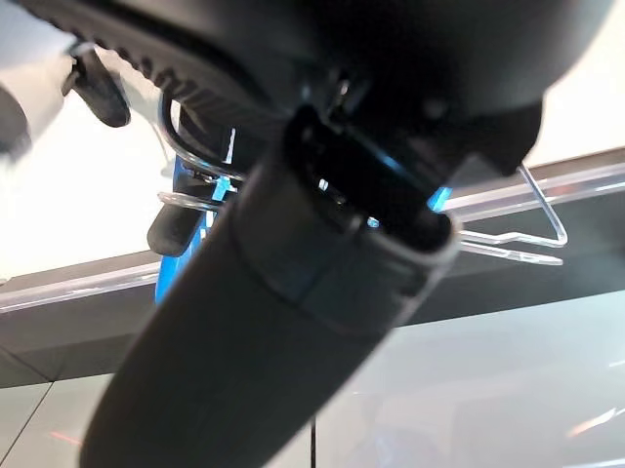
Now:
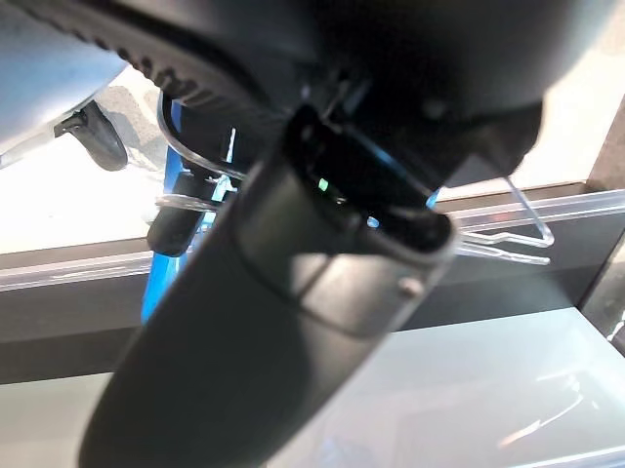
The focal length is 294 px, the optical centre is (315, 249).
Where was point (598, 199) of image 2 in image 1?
out of view
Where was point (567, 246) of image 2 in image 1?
out of view
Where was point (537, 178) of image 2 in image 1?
[594, 135]
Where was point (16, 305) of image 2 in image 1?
[84, 302]
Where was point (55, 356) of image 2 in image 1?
[122, 344]
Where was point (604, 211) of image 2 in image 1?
out of view
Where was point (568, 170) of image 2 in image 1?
out of view
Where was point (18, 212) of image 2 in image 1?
[76, 219]
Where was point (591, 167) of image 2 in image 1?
out of view
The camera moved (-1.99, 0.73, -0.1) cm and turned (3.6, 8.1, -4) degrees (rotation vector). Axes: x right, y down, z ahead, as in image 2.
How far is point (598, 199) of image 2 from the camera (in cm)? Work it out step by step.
Match in image 1: out of view, so can't triangulate
Depth ≈ 53.7 cm
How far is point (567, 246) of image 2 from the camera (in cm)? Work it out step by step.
Match in image 1: out of view, so can't triangulate
Depth ≈ 58.1 cm
